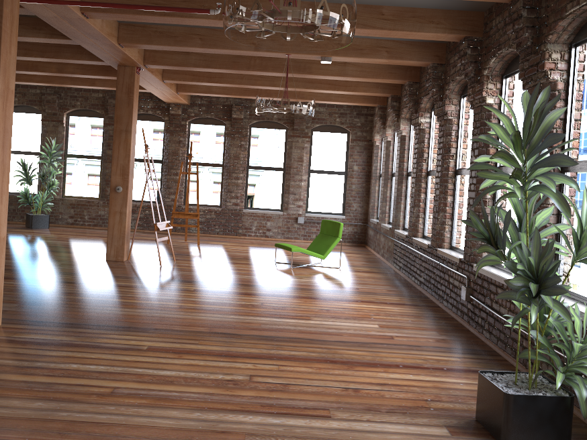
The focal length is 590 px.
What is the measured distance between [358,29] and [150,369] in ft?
13.4

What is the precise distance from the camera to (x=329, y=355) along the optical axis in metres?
5.07

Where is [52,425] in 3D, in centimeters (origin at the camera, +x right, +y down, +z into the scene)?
(-135, 115, 334)

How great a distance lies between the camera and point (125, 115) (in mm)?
9214

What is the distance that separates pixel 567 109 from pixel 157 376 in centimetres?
378

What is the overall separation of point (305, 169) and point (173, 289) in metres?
7.28

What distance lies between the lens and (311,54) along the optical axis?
776cm

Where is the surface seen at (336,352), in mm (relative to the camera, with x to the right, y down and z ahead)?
(364, 1135, 5185)

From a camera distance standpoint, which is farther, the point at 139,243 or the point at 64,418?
the point at 139,243

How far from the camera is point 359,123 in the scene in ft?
46.2

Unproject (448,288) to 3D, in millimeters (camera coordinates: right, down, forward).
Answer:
(1875, 822, 7321)

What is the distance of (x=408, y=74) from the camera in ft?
30.4

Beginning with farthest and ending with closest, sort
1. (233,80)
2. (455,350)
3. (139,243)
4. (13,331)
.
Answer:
(139,243) > (233,80) > (455,350) > (13,331)

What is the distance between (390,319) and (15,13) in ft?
15.7

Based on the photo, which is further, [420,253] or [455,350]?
[420,253]

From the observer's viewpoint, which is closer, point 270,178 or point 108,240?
point 108,240

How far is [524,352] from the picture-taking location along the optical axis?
12.2 ft

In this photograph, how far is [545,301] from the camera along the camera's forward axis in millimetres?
3473

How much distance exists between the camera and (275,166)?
14318 mm

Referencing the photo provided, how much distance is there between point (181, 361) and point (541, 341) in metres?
2.58

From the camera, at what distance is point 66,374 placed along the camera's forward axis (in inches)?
164

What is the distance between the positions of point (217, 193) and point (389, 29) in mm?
8599

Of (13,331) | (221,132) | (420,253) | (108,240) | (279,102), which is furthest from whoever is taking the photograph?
(221,132)
